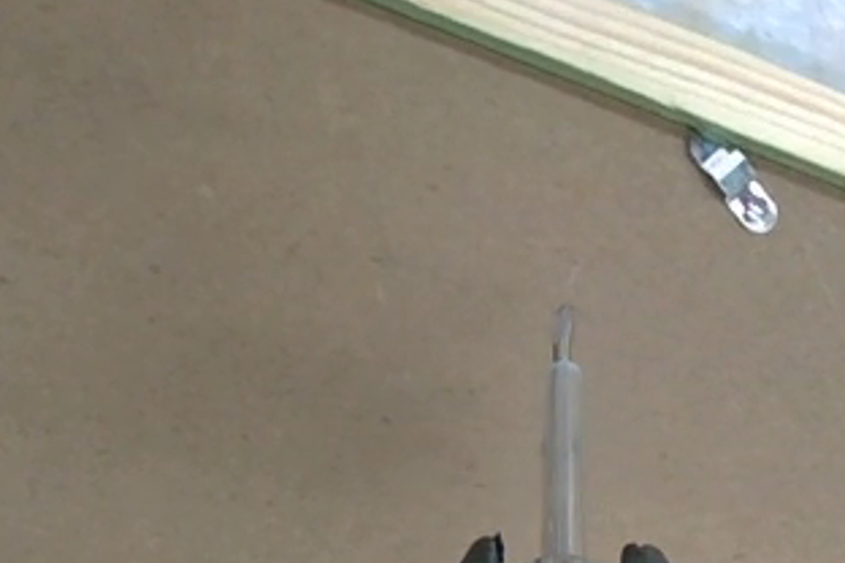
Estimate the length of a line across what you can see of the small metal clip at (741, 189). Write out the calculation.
Actual span ≈ 2.4 cm
Edges: (702, 134), (771, 231)
Span in the image = √((771 - 702)² + (231 - 134)²) = 119 px
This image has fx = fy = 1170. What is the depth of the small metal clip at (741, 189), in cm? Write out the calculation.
Depth = focal length × actual span / span in the image = 1170 × 2.4 / 119 = 23.6 cm
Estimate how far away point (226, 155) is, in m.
0.218
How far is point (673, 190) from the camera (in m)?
0.235
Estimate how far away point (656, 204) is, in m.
0.235
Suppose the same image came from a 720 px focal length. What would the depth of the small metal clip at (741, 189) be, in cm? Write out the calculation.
Depth = focal length × actual span / span in the image = 720 × 2.4 / 119 = 14.5 cm
